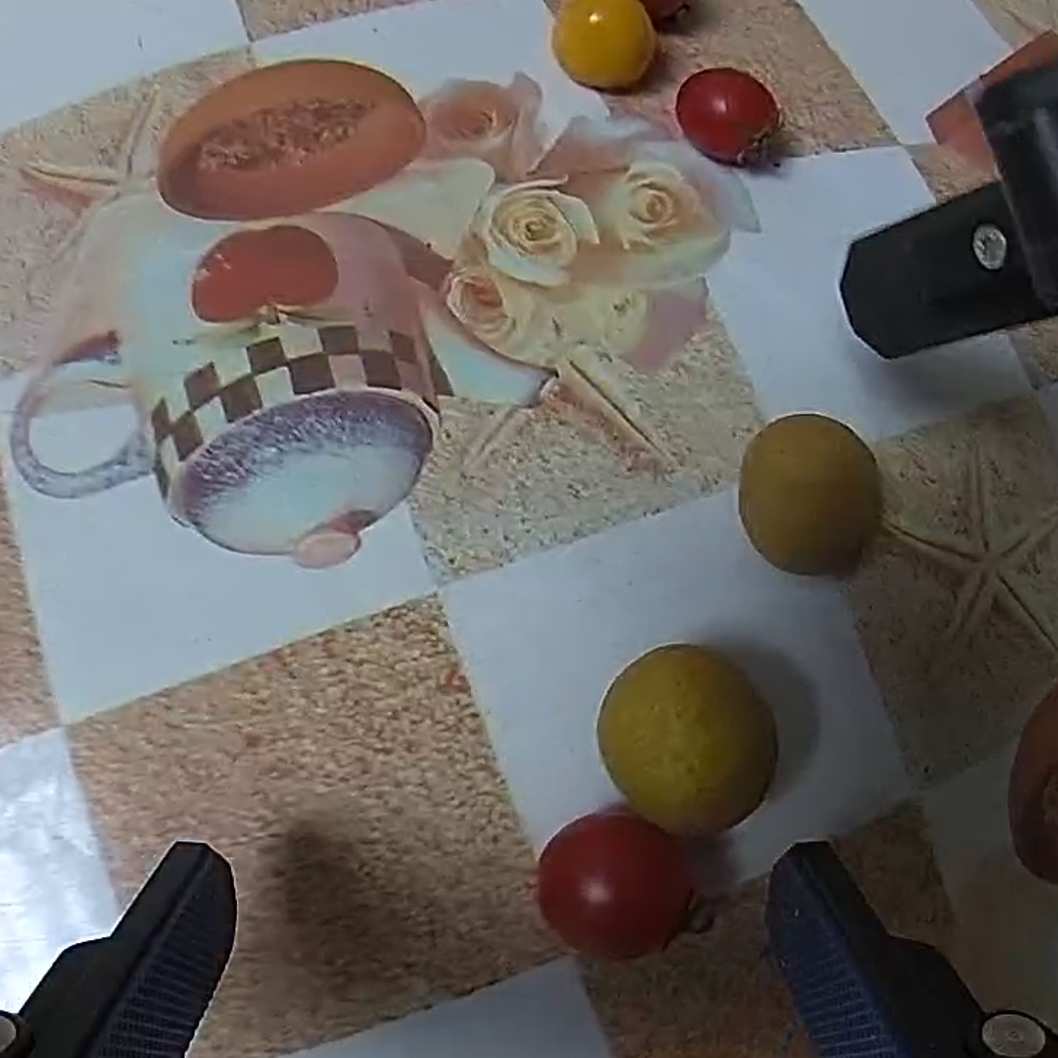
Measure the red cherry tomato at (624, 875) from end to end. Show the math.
True size ~ 2.2 cm
Edge pixels: (578, 954), (655, 822)
Size in the image = sqrt((655 - 578)**2 + (954 - 822)**2) = 153 px
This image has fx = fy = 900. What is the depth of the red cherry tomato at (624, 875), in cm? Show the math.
Depth = focal length * true size / size in the image = 900 * 2.2 / 153 = 12.9 cm
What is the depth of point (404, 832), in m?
0.136
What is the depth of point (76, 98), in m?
0.154
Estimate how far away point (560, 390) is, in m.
0.151
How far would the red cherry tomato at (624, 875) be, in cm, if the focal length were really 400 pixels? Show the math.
Depth = focal length * true size / size in the image = 400 * 2.2 / 153 = 5.8 cm
